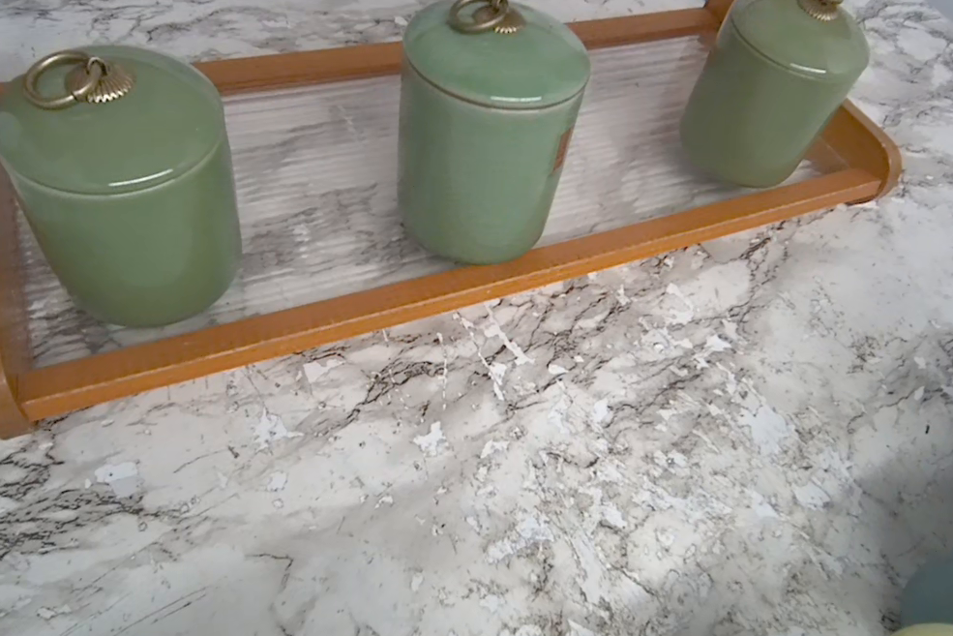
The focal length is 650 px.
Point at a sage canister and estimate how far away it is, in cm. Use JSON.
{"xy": [492, 73], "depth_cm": 25.7}
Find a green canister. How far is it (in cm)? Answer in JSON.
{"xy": [112, 149], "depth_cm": 21.7}
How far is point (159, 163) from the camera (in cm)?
22.2
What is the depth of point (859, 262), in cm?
39.6
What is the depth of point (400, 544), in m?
0.260
